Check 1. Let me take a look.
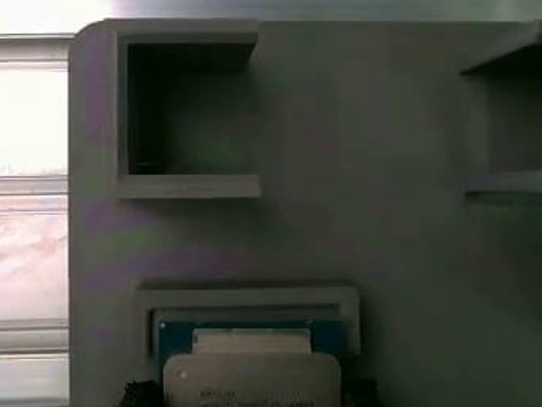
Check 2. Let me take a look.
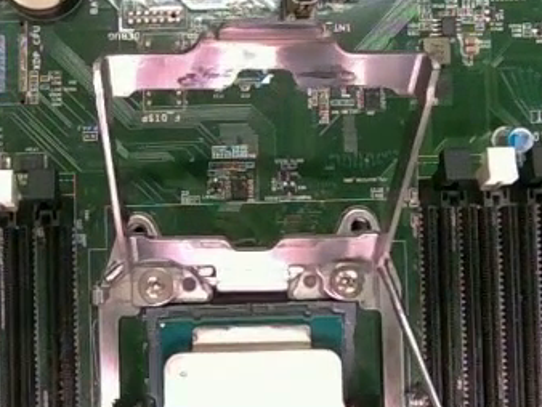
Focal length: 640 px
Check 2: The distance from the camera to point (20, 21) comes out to 6.1 inches.
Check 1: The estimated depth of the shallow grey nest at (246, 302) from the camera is 6.4 inches.
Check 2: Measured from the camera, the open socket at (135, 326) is 6.3 inches away.
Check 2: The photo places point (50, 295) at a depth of 6.2 inches.
